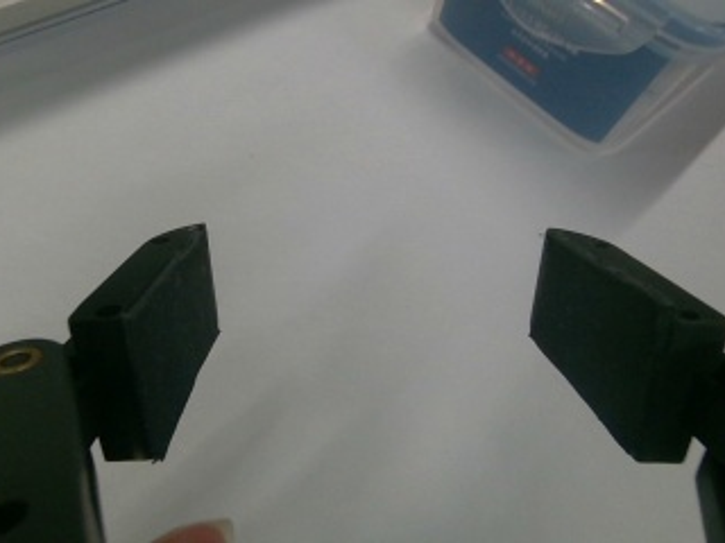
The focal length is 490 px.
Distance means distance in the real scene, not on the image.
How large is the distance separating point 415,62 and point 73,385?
0.22 m

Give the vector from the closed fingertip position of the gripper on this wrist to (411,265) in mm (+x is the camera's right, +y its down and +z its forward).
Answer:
(18, 2, 75)

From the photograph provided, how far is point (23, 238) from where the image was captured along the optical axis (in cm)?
16.0

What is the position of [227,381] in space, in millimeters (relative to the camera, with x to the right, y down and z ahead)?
(-42, 34, 150)

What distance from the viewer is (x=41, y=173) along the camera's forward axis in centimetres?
17.3

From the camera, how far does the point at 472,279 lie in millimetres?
185

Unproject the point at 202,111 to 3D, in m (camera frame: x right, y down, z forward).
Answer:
(-0.066, -0.066, 0.200)

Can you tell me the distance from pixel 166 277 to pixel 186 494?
0.08 meters

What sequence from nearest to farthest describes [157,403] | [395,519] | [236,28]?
1. [157,403]
2. [395,519]
3. [236,28]

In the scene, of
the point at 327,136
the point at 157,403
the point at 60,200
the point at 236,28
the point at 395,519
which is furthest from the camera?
the point at 236,28

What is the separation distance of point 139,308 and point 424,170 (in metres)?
0.15

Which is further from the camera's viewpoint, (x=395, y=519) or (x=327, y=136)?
(x=327, y=136)

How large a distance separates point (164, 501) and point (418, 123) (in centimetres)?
17.4

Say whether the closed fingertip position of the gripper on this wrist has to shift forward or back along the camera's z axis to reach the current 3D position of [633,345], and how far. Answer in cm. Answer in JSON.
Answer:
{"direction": "back", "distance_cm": 2.5}

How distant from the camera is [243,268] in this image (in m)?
0.17

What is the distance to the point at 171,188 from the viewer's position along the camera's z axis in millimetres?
180

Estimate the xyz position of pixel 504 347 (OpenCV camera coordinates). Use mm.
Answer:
(49, 26, 174)

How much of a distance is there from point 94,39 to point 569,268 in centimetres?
21.7

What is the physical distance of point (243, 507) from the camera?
5.31 inches

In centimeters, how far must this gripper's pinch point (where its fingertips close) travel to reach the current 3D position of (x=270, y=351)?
6.5

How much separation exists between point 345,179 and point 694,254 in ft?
0.49

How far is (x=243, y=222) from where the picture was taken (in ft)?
0.59

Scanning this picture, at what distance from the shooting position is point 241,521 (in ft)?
0.44

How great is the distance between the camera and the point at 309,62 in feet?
0.74

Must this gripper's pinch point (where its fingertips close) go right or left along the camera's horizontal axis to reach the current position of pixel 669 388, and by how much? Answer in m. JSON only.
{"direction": "right", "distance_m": 0.048}

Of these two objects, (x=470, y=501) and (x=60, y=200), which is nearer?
(x=470, y=501)

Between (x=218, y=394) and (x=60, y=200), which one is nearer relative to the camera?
(x=218, y=394)
